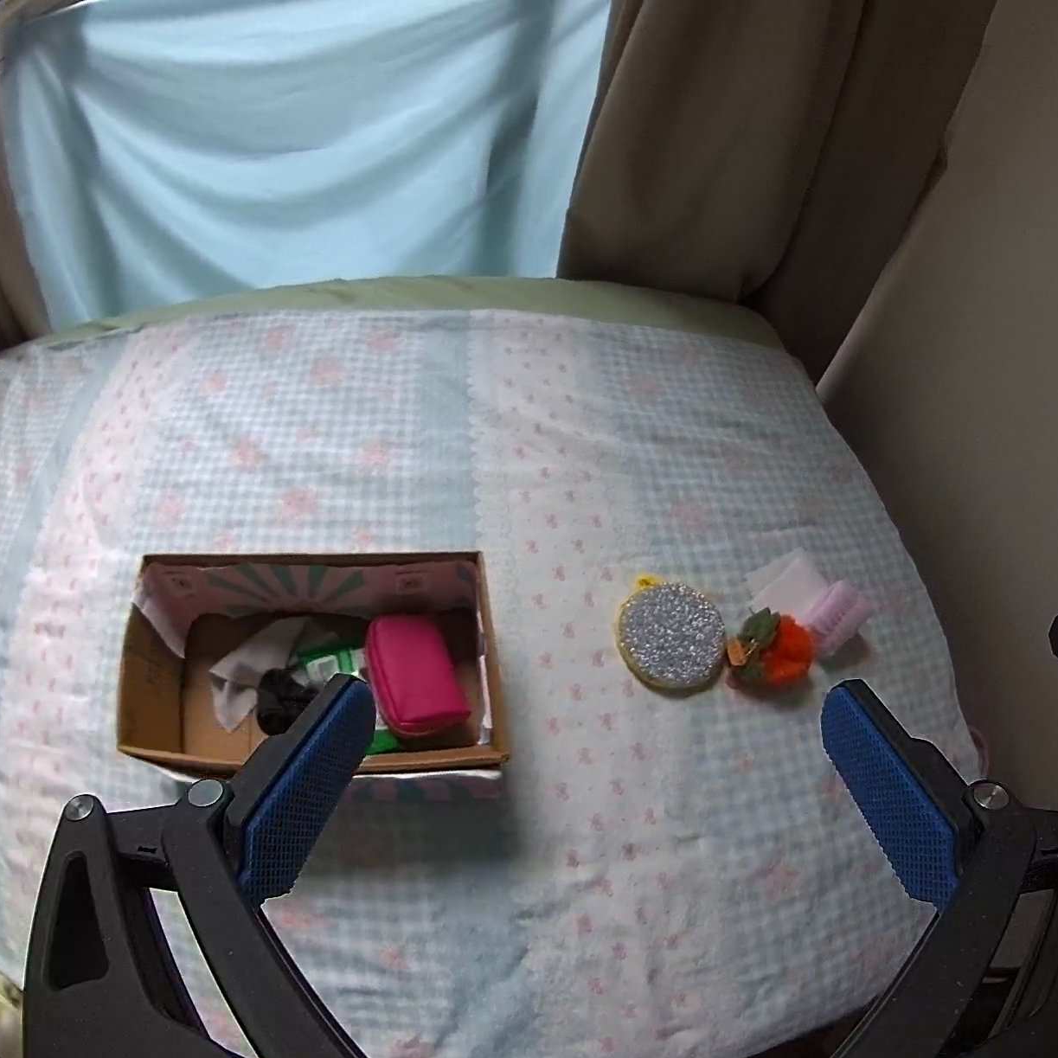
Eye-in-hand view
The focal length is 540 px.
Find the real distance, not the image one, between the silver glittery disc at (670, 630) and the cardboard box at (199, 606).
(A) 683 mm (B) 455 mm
(B)
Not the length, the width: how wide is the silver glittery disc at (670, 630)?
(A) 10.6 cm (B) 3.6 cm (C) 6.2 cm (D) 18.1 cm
(A)
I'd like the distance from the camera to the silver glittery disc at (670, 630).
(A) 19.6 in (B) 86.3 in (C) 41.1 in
(A)
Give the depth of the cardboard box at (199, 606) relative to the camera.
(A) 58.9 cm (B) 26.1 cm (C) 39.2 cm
(C)
